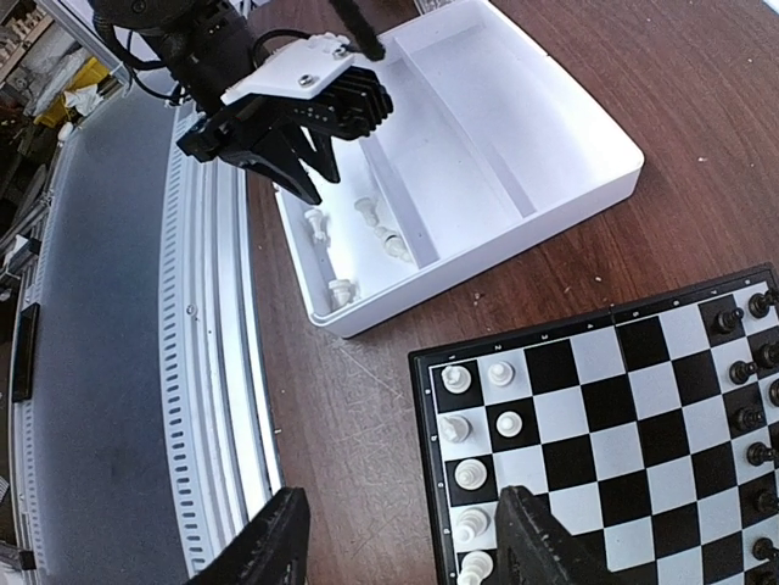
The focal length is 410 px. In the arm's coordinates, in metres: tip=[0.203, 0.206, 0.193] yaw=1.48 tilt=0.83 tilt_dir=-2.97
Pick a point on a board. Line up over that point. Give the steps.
Board: at (631, 447)
Going straight down, the gripper lands at: (474, 471)
Offset right in the picture: about 0.100 m
Offset up in the picture: about 0.004 m
Picture right, in the arm's axes = (cos(yaw), sin(yaw)) = (cos(1.48), sin(1.48)) = (0.091, 0.996)
Picture up, in the arm's axes = (-sin(yaw), cos(yaw)) = (-0.996, 0.091)
Move = offset right * picture right + offset up * picture up = 0.100 * (0.091, 0.996) + 0.004 * (-0.996, 0.091) = (0.005, 0.100) m
New position = tip + move = (0.203, 0.206) + (0.005, 0.100) = (0.208, 0.306) m
Distance to move = sqrt(0.005^2 + 0.100^2) = 0.100 m
Lined up already (within 0.02 m)? 0.100 >= 0.02, so no
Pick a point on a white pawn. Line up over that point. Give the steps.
White pawn: at (477, 563)
Going straight down, the gripper lands at: (474, 471)
Offset right in the picture: about 0.001 m
Offset up in the picture: about -0.061 m
Picture right, in the arm's axes = (cos(yaw), sin(yaw)) = (cos(1.48), sin(1.48)) = (0.091, 0.996)
Picture up, in the arm's axes = (-sin(yaw), cos(yaw)) = (-0.996, 0.091)
Move = offset right * picture right + offset up * picture up = 0.001 * (0.091, 0.996) + (-0.061) * (-0.996, 0.091) = (0.061, -0.005) m
New position = tip + move = (0.203, 0.206) + (0.061, -0.005) = (0.264, 0.201) m
Distance to move = sqrt(0.061^2 + (-0.005)^2) = 0.061 m
Lined up already (within 0.02 m)? 0.061 >= 0.02, so no
